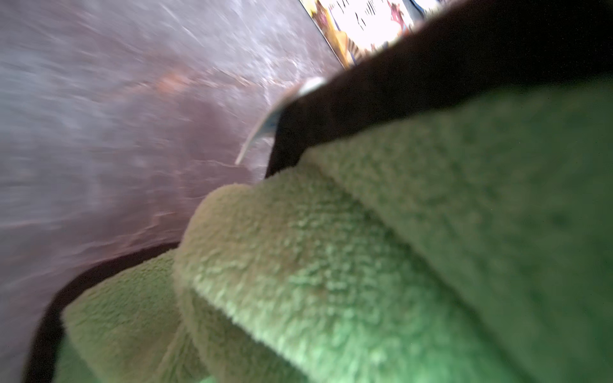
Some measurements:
camera range to pixel (214,86)	14.0 cm
camera range to pixel (252,29)	16.1 cm
camera range to pixel (140,119)	11.4 cm
camera range to pixel (305,15)	19.5 cm
camera range to pixel (177,238)	11.9 cm
camera range to pixel (73,24)	10.3 cm
